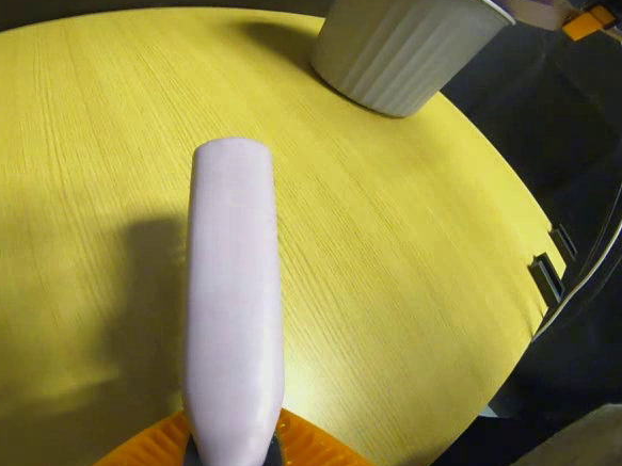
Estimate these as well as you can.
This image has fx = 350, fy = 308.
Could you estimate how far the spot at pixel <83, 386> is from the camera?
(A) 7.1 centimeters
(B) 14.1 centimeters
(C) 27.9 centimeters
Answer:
(B)
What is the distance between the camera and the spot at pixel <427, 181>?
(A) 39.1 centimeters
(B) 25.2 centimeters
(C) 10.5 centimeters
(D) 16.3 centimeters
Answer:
(A)
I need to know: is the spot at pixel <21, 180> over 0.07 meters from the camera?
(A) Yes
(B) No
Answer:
(A)
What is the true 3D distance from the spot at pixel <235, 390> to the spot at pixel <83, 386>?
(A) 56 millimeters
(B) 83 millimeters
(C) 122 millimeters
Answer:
(C)
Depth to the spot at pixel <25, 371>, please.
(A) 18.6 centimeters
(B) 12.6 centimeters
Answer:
(B)
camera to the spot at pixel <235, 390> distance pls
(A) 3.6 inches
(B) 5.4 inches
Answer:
(A)
